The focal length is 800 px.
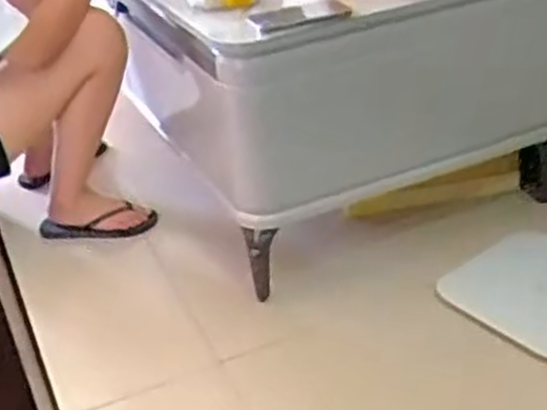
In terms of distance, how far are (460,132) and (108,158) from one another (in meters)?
1.079

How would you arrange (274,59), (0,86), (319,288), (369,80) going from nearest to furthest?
(274,59), (369,80), (319,288), (0,86)

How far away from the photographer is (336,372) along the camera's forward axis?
144.5 centimetres

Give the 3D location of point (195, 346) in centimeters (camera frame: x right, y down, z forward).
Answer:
(-13.1, 24.0, 134.6)

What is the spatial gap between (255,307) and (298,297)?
93 mm

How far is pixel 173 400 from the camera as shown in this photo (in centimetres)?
133.6

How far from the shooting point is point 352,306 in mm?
1537

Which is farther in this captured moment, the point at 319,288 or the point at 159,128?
the point at 159,128

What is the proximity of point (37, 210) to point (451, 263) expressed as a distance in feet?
3.116

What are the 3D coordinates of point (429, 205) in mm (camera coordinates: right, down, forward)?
(321, 0, 1649)

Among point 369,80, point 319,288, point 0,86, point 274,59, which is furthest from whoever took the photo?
point 0,86

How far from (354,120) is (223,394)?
1.840ft

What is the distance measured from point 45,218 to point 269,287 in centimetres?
58.3

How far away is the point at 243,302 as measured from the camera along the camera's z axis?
148.4 cm

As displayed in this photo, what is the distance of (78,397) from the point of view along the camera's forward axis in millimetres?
1288

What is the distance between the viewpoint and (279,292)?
1.510 m

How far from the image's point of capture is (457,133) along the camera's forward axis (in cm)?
147.5

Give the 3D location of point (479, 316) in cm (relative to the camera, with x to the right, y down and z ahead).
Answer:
(36.2, 19.6, 141.1)

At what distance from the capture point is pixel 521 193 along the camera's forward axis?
1707 mm

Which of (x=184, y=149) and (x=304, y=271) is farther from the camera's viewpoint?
(x=184, y=149)

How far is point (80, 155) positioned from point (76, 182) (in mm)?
76

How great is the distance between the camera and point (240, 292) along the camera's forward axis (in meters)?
1.537
